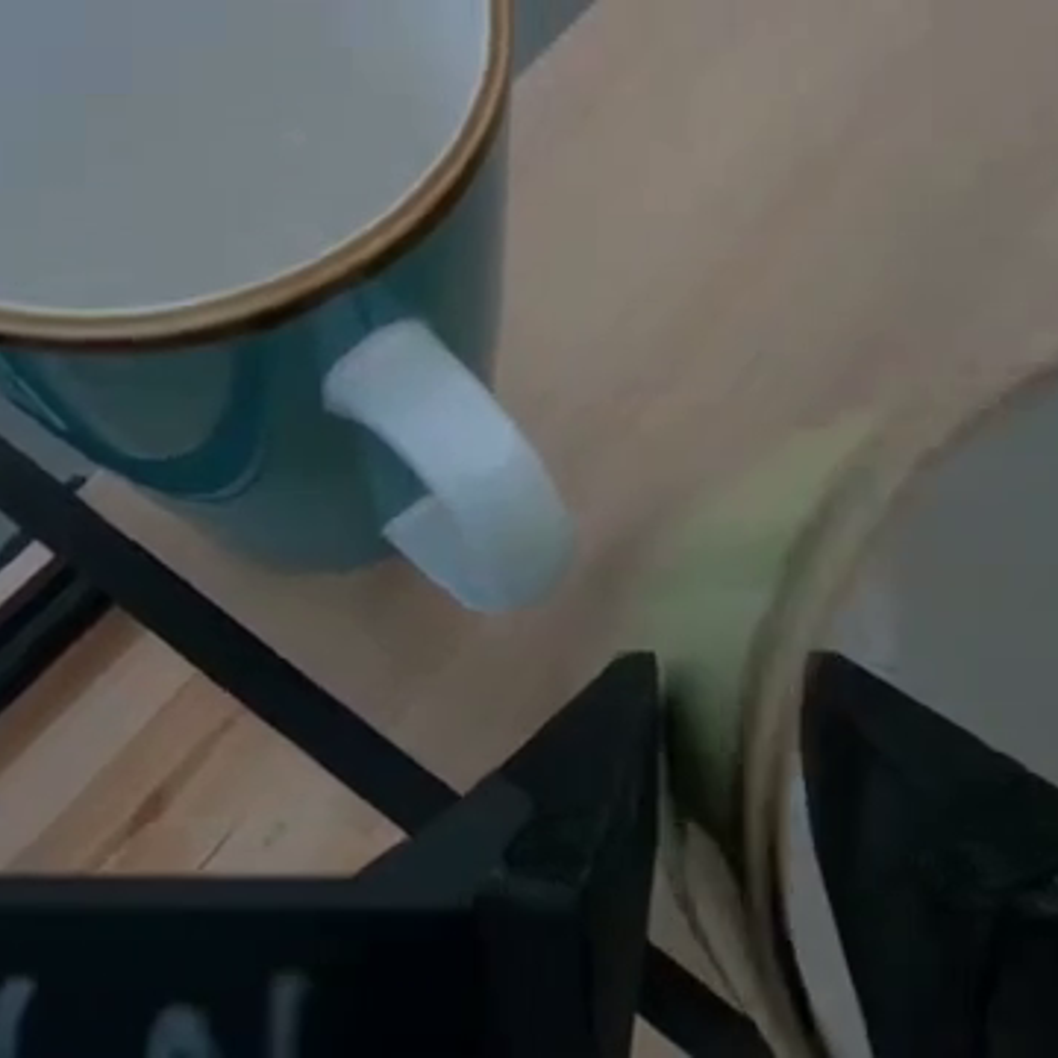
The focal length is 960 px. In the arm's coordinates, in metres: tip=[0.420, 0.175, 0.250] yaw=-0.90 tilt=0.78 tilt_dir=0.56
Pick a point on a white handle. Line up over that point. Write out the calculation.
White handle: pixel (483, 533)
Going straight down, the gripper lands at: (654, 825)
Gap right in the image ≈ -0.032 m
Gap up in the image ≈ 0.025 m
Image right, in the arm's axes = (cos(yaw), sin(yaw)) = (cos(-0.90), sin(-0.90)) = (0.622, -0.783)
Image up, in the arm's axes = (-sin(yaw), cos(yaw)) = (0.783, 0.622)
Move = gap right × image right + gap up × image up = -0.032 × (0.622, -0.783) + 0.025 × (0.783, 0.622) = (0.000, 0.041) m
New position = tip + move = (0.420, 0.175) + (0.000, 0.041) = (0.420, 0.216) m
Length of the move = √(0.000² + 0.041²) = 0.041 m
Lined up to begin with (within 0.02 m)? 0.041 ≥ 0.02, so no
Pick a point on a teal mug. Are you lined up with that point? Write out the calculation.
Teal mug: pixel (174, 230)
Going straight down, the gripper lands at: (654, 825)
Gap right in the image ≈ -0.066 m
Gap up in the image ≈ 0.046 m
Image right, in the arm's axes = (cos(yaw), sin(yaw)) = (cos(-0.90), sin(-0.90)) = (0.622, -0.783)
Image up, in the arm's axes = (-sin(yaw), cos(yaw)) = (0.783, 0.622)
Move = gap right × image right + gap up × image up = -0.066 × (0.622, -0.783) + 0.046 × (0.783, 0.622) = (-0.005, 0.080) m
New position = tip + move = (0.420, 0.175) + (-0.005, 0.080) = (0.415, 0.255) m
Length of the move = √((-0.005)² + 0.080²) = 0.080 m
Lined up (within 0.02 m)? 0.080 ≥ 0.02, so no
